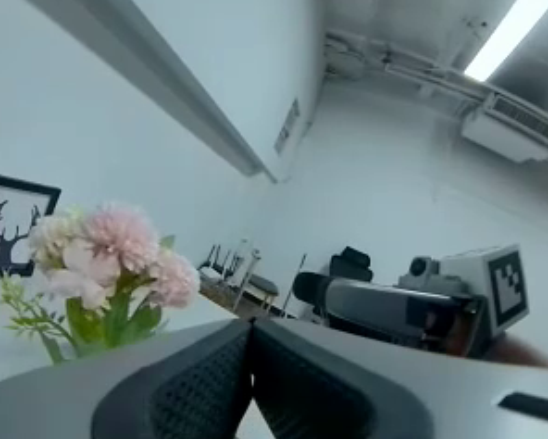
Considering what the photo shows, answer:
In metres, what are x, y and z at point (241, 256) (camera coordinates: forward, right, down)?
(2.883, -0.333, 0.387)

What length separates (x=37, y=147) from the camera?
0.682 m

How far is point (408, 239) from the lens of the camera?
118.64 inches

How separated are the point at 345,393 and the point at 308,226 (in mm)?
3135

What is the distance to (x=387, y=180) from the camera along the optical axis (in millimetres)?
3093

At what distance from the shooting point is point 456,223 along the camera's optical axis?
2945mm

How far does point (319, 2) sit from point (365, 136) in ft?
5.267

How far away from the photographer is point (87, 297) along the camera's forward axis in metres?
0.158

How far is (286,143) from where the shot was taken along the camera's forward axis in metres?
2.807

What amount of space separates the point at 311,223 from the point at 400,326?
3015mm

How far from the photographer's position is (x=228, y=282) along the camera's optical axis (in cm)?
253.4

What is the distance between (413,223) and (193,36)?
9.586 feet

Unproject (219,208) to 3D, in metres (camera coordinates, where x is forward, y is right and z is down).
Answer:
(2.315, -0.458, -0.091)

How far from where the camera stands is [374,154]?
10.278ft

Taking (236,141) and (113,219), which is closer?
(113,219)

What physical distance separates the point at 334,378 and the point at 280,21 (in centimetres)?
194.4

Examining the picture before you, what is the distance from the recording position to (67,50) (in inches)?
24.56

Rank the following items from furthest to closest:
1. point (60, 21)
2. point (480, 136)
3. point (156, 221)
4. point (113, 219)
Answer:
point (480, 136) > point (156, 221) > point (60, 21) > point (113, 219)

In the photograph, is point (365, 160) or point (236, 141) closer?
point (236, 141)

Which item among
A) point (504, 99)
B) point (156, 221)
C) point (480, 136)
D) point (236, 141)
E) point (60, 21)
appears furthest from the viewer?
point (480, 136)

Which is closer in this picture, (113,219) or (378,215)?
(113,219)

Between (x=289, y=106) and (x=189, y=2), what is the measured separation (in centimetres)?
168.6

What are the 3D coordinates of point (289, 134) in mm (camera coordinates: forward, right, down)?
(2782, 169, -873)
